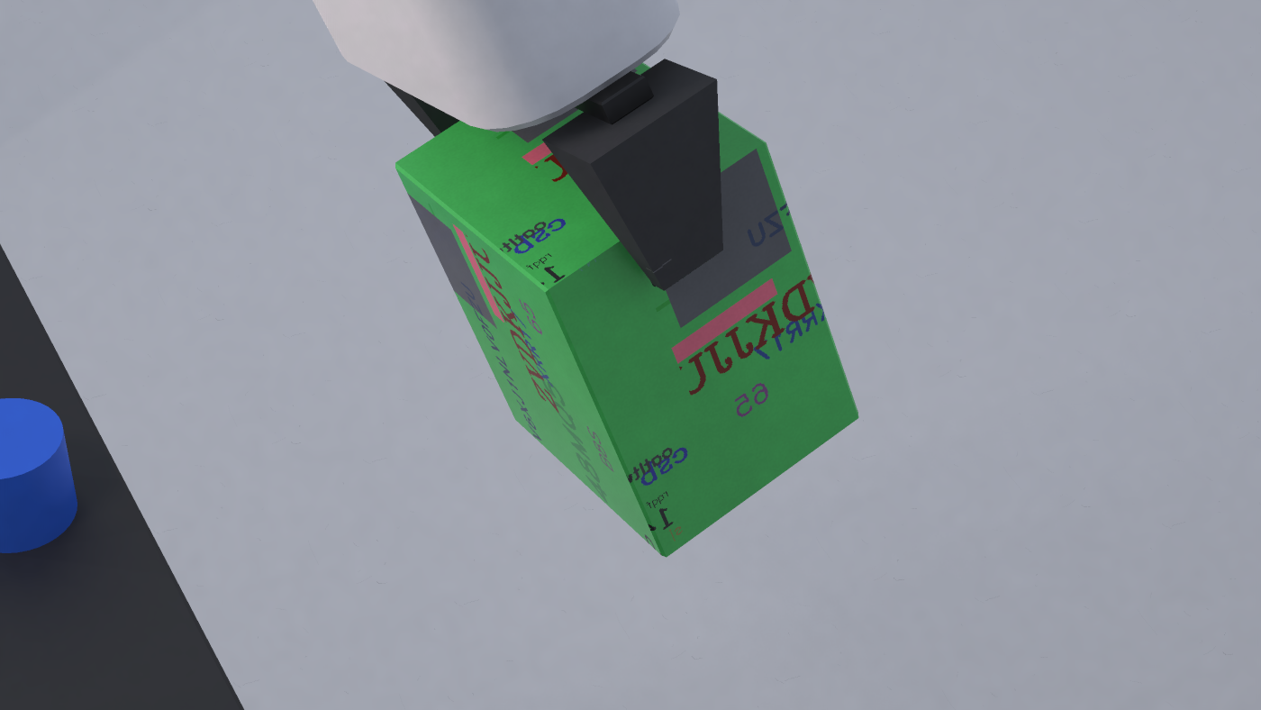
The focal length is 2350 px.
Point (44, 426) vs the box at pixel (630, 348): is the first one farther from the camera?
yep
Could you estimate how far point (838, 667) is from the camera?
2.168 metres.
From this vantage point, how far off is point (654, 400)?
The camera is 0.580 metres from point (654, 400).
closest to cam between point (535, 417) and point (1055, 505)?
It's point (535, 417).
Point (46, 477) is how far from the camera?
Approximately 0.925 metres.
